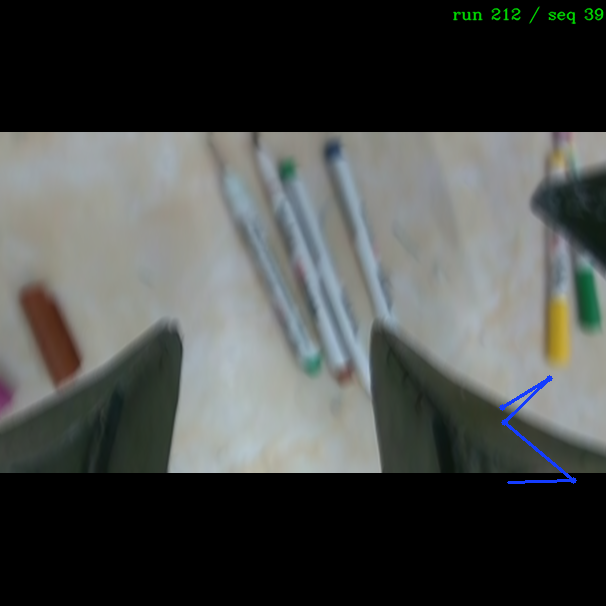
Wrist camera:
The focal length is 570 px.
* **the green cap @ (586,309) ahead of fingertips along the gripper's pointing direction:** 14.6 cm
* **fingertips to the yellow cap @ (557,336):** 28.7 cm
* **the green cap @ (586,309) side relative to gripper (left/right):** Right
